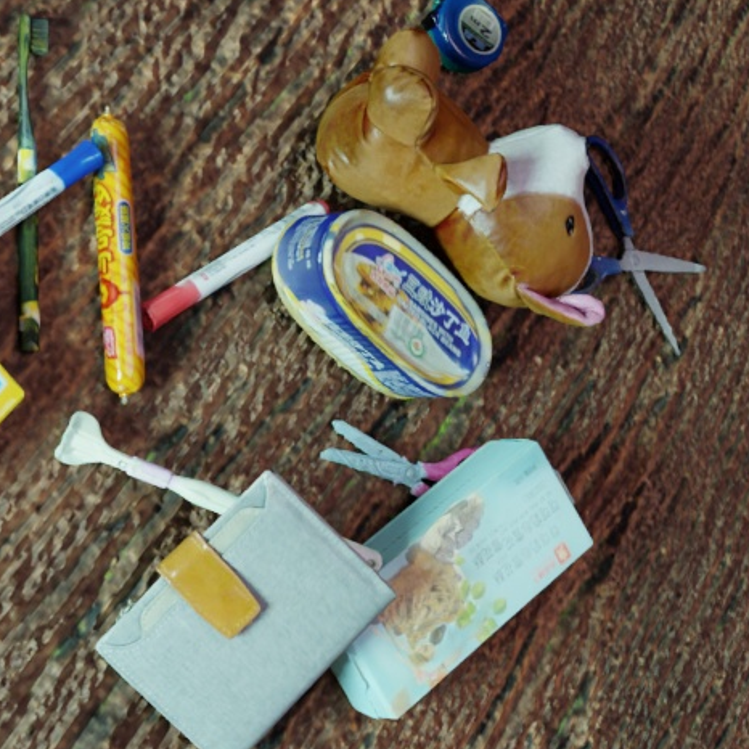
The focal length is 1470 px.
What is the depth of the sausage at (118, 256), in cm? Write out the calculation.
Edge pixels: (109, 115), (126, 399)
True span across the view ≈ 15.5 cm
Span in pixels = √((126 - 109)² + (399 - 115)²) = 285 px
Depth = focal length · true span / span in pixels = 1470 · 15.5 / 285 = 79.9 cm
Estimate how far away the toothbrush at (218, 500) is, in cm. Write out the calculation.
Edge pixels: (68, 422), (374, 567)
True span across the view ≈ 18.1 cm
Span in pixels = √((374 - 68)² + (567 - 422)²) = 339 px
Depth = focal length · true span / span in pixels = 1470 · 18.1 / 339 = 78.5 cm
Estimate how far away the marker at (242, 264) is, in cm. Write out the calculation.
Edge pixels: (144, 319), (328, 206)
True span across the view ≈ 12.4 cm
Span in pixels = √((328 - 144)² + (319 - 206)²) = 216 px
Depth = focal length · true span / span in pixels = 1470 · 12.4 / 216 = 84.4 cm
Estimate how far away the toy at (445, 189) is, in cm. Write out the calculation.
Edge pixels: (320, 117), (603, 308)
True span across the view ≈ 20.5 cm
Span in pixels = √((603 - 320)² + (308 - 117)²) = 341 px
Depth = focal length · true span / span in pixels = 1470 · 20.5 / 341 = 88.4 cm
